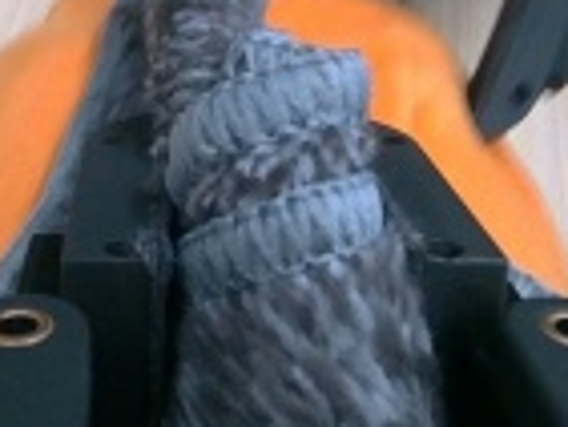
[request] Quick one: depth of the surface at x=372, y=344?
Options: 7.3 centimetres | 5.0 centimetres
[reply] 7.3 centimetres
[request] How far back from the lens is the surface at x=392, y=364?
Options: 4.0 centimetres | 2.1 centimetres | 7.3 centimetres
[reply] 7.3 centimetres
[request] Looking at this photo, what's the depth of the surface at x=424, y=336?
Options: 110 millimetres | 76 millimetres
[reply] 76 millimetres
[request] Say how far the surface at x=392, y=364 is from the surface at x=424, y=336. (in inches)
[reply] 0.2 inches.
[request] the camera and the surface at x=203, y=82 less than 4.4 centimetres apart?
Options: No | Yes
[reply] No
